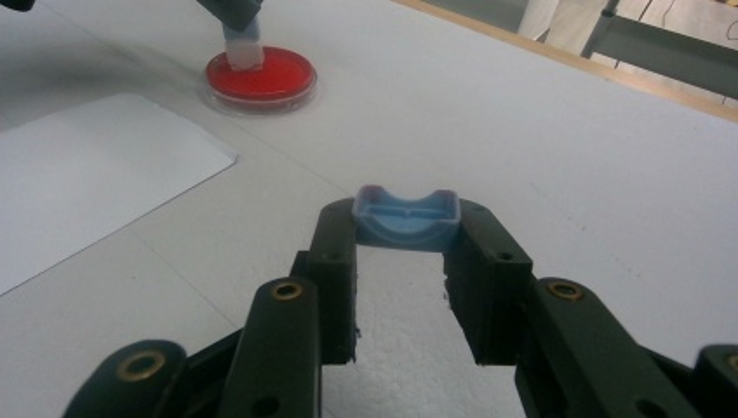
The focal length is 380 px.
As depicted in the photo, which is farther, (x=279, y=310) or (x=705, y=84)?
(x=705, y=84)

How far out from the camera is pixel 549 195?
230mm

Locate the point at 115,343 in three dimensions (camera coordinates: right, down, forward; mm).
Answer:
(-95, 51, 141)

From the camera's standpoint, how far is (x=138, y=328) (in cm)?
14.6

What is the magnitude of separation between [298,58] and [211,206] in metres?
0.150

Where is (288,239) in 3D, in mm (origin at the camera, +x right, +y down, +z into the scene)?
(-39, 15, 185)

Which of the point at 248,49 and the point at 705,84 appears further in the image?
the point at 705,84

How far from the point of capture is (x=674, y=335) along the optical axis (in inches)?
6.69

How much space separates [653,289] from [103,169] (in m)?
0.292

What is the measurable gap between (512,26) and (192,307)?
1729 mm

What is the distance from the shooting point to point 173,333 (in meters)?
0.146

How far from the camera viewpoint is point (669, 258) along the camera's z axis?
8.02 inches

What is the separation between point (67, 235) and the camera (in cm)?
17.2

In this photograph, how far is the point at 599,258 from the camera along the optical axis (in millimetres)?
198

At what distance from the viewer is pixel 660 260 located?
7.96 inches

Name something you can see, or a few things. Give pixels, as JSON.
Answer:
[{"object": "blue cap", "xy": [404, 216]}]

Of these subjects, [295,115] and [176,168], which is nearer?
[176,168]

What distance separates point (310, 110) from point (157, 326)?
6.74 inches
